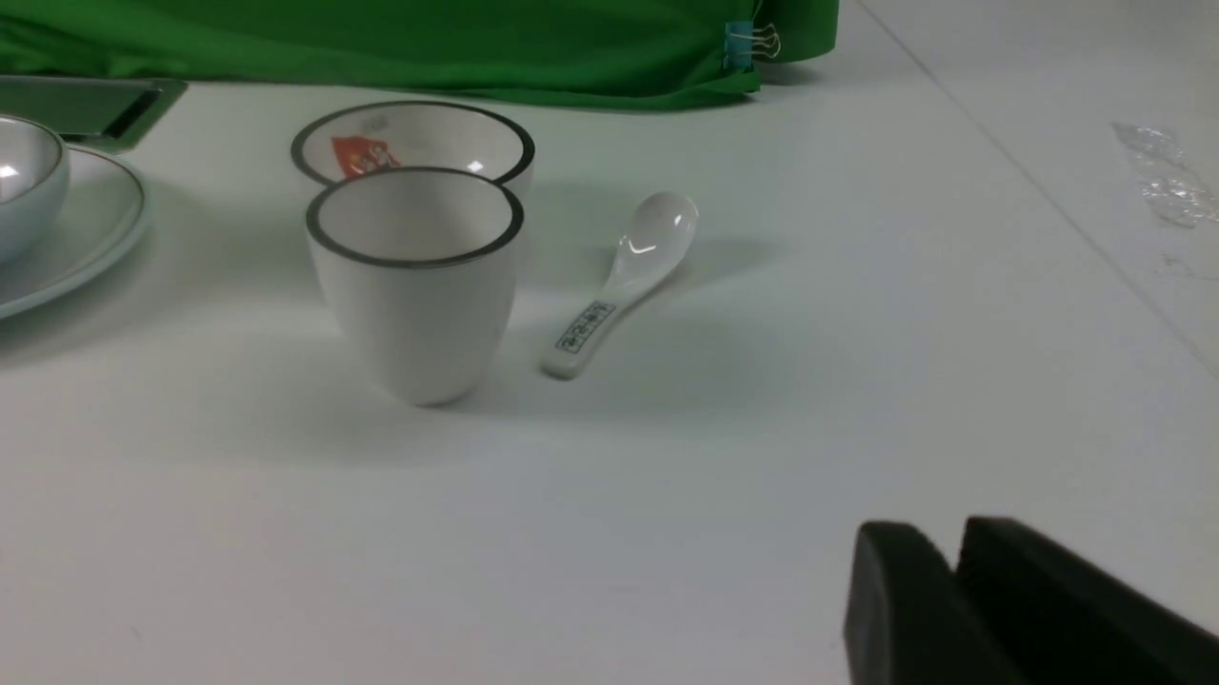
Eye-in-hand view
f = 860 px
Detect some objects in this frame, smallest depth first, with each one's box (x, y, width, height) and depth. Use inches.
white cup: [307, 167, 217, 238], 11.1 in
white bowl: [0, 115, 70, 149], 15.8 in
white plate: [0, 147, 150, 172], 16.9 in
white bowl: [291, 101, 244, 97], 17.3 in
white spoon: [542, 192, 156, 187], 17.3 in
green cloth: [0, 0, 838, 110], 24.3 in
binder clip: [723, 20, 59, 51], 24.8 in

